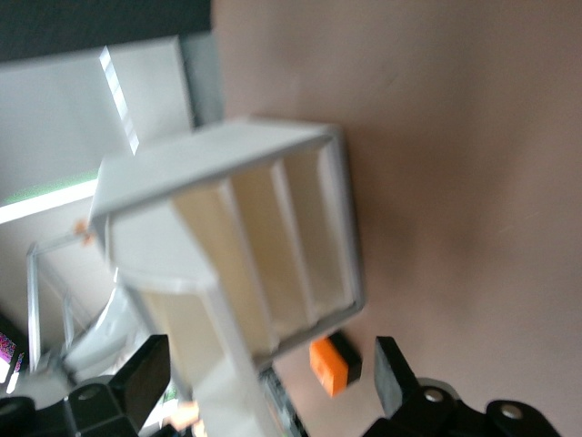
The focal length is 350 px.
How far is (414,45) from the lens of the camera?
29.6cm

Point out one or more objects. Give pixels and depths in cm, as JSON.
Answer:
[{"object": "cabinet", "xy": [274, 237], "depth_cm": 44.7}]

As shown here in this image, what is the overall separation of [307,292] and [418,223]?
7.50 inches

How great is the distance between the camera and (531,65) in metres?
0.22

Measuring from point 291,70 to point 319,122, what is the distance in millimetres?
90

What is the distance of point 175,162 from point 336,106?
0.21m

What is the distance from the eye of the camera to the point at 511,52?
0.23 metres

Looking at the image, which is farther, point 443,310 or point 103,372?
point 103,372

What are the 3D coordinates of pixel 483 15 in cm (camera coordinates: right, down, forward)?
(12.9, -14.0, 23.8)

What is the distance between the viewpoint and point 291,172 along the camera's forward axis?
43.0 cm

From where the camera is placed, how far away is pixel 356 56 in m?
0.36

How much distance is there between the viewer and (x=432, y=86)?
294mm

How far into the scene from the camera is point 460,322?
36.2 centimetres

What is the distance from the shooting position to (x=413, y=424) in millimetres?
88

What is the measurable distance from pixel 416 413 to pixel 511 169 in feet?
0.73

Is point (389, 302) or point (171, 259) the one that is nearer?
point (171, 259)

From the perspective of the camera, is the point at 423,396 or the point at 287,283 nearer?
the point at 423,396

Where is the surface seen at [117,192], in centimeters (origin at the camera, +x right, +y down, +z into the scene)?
(-18.7, -3.2, 37.2)
